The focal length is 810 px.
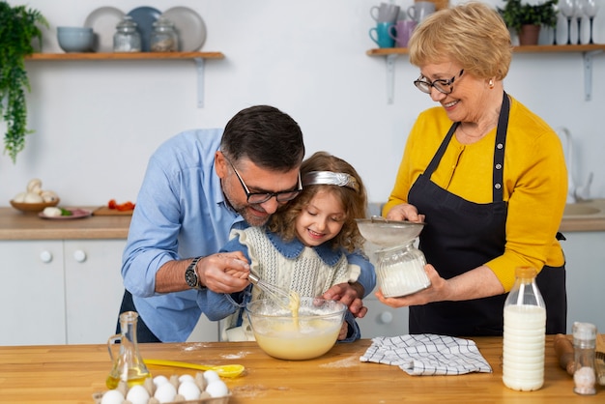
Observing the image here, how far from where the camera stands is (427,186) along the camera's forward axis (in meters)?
2.32

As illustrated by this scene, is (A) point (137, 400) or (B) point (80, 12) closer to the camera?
(A) point (137, 400)

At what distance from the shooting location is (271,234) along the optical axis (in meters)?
2.36

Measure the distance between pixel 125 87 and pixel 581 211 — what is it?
2.35m

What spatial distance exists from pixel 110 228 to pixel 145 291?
140cm

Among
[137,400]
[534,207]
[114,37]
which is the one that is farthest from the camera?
[114,37]

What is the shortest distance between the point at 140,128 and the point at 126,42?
1.49ft

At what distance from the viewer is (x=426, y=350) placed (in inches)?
77.6

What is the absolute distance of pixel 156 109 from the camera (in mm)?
4086

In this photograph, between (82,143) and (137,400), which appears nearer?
(137,400)

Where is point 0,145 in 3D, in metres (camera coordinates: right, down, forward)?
(-1.51, -0.28, 4.05)

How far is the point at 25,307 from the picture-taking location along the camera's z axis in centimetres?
359

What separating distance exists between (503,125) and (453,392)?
2.60ft

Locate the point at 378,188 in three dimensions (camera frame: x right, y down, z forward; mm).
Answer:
(393, -68, 4188)

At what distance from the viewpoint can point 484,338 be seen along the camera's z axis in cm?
212

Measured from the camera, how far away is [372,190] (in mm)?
4188

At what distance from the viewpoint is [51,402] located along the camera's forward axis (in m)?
1.69

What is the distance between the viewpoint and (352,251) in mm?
2443

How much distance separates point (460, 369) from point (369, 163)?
2405 mm

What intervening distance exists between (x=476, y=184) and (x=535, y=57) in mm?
2146

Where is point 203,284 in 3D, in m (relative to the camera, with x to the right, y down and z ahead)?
(-0.25, 0.21, 2.06)

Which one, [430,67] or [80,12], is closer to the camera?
[430,67]

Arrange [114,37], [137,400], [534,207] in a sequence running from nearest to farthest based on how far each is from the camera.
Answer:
[137,400]
[534,207]
[114,37]
